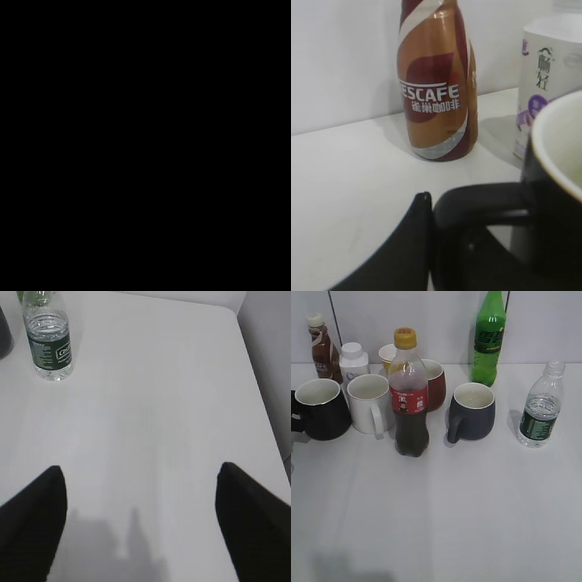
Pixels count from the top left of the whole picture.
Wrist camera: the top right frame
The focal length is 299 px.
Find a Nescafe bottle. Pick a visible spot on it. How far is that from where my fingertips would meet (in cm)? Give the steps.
Where the fingertips would meet: pixel (439, 215), depth ≈ 12.0 cm
Nescafe bottle: pixel (436, 85), depth ≈ 19.6 cm
Ahead = object depth − fingertip depth = 19.6 − 12.0 = 7.6 cm
Right of the fingertips ≈ 0.0 cm
Down from the fingertips ≈ -6.5 cm
Distance = √(ahead² + right² + down²) = √(7.6² + 0.0² + (-6.5)²) = 10.0 cm
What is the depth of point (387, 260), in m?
0.074
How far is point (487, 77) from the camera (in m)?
0.325
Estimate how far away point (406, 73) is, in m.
0.200
